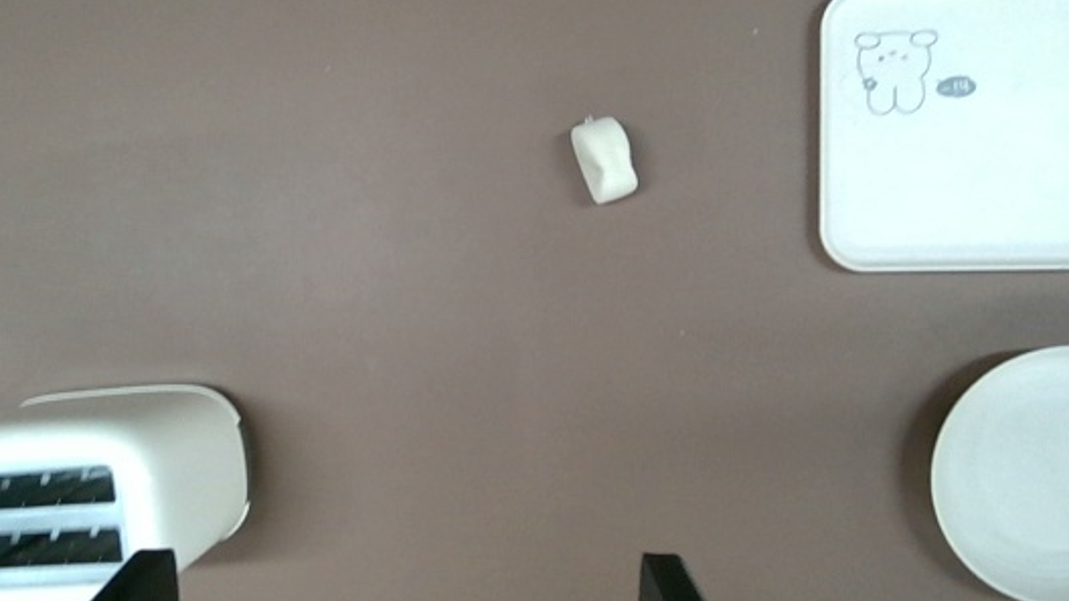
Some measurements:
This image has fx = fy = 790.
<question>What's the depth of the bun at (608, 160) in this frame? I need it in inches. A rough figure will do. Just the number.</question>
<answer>24</answer>
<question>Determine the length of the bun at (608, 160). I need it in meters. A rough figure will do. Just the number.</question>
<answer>0.07</answer>
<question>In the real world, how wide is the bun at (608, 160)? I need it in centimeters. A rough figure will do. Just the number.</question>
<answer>4</answer>
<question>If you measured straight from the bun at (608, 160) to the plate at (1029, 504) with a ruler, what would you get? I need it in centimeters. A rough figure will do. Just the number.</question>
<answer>42</answer>
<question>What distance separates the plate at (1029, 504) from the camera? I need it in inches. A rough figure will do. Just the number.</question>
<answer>24</answer>
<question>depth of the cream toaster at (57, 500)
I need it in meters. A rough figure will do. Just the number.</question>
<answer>0.56</answer>
